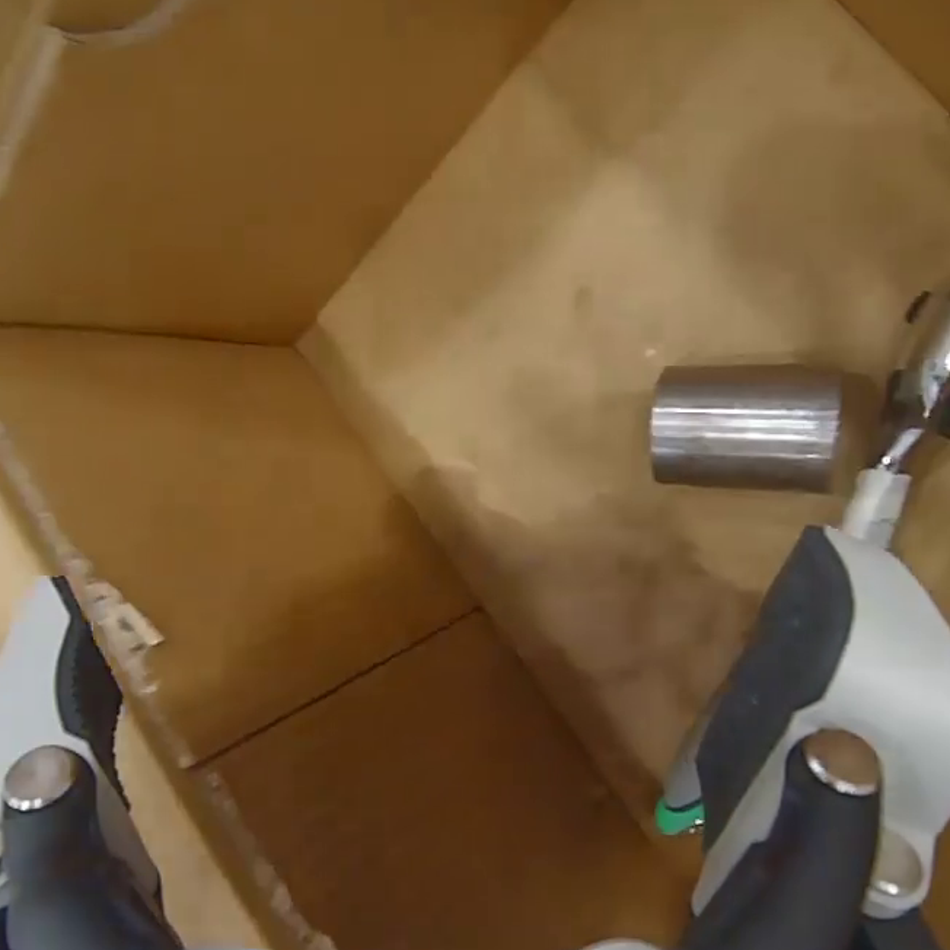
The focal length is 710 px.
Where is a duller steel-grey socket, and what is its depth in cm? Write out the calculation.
Pixel: (751, 423)
Edge pixels: (650, 419), (871, 432)
Span in the image = sqrt((871 - 650)^2 + (432 - 419)^2) = 221 px
Real span: about 7.0 cm
Distance = focal length * real span / span in the image = 710 * 7.0 / 221 = 22.5 cm
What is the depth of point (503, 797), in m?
0.23
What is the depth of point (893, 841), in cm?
7.5
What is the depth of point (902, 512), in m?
0.22
